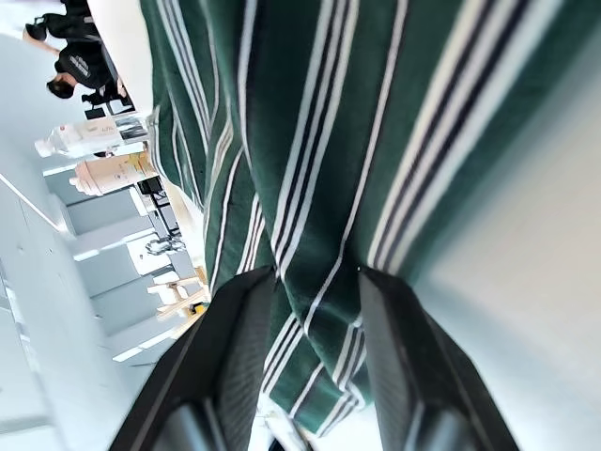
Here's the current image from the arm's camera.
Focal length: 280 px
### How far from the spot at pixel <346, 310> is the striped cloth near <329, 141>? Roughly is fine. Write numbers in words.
two inches

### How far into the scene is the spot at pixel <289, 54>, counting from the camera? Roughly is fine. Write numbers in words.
three inches

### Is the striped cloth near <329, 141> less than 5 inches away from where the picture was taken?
yes

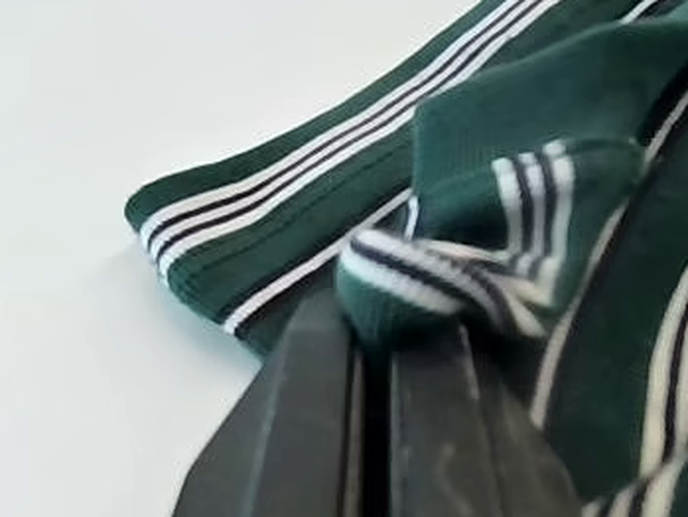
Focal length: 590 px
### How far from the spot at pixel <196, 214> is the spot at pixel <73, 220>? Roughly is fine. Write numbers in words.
two inches

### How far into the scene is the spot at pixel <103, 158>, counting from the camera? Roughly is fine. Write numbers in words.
six inches

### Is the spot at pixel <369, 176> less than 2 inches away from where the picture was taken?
no

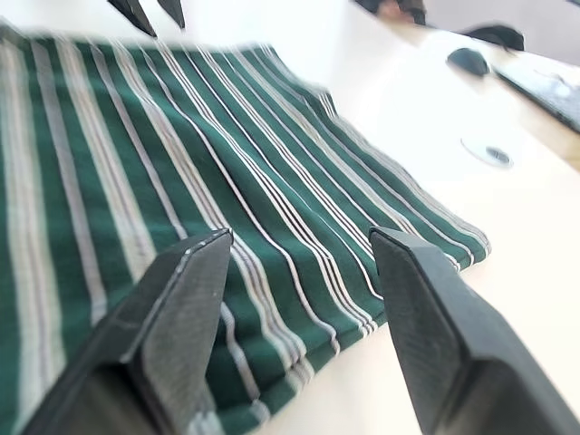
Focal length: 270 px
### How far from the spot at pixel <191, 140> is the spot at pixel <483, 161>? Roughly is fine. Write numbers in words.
twelve inches

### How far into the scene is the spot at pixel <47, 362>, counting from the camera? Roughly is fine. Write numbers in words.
four inches

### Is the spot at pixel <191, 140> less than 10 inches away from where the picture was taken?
yes

